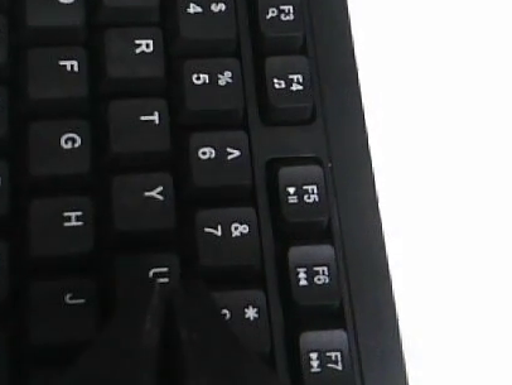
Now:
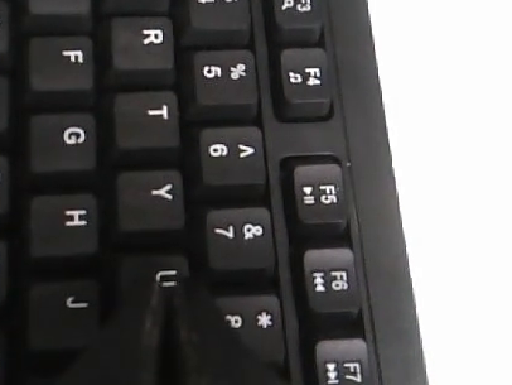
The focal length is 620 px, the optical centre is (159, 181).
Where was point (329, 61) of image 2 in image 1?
[311, 67]
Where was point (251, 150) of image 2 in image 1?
[238, 153]
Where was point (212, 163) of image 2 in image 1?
[201, 165]
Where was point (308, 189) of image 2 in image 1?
[291, 189]
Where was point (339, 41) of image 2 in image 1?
[321, 48]
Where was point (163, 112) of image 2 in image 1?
[155, 118]
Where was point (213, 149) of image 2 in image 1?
[202, 152]
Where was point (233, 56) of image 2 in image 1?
[221, 63]
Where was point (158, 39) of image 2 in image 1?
[149, 49]
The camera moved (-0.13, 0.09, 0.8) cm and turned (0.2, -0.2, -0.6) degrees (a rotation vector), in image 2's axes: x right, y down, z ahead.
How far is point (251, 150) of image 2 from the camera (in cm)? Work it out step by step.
In image 1: (238, 153)
Lens distortion: small
Without the rotation = (238, 153) rotated by (-0.2, 0.2, 0.6) degrees = (240, 156)
Parallax in x = 240 - 251 = -11 px
Pixels from centre = 240 - 159 = 81 px
Depth = (focal length * move right - pixels from centre * move ahead) / parallax = (620 * (-0.13) - 81 * 0.8) / (-11) = (-80.6 - 64.8) / (-11) = -145.4 / (-11) = 13.2 cm
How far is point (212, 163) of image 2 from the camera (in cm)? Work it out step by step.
In image 1: (201, 165)
Lens distortion: small
Without the rotation = (201, 165) rotated by (-0.2, 0.2, 0.6) degrees = (203, 168)
Parallax in x = 203 - 212 = -9 px, too small to triangulate
Depth ~ 13.8 cm
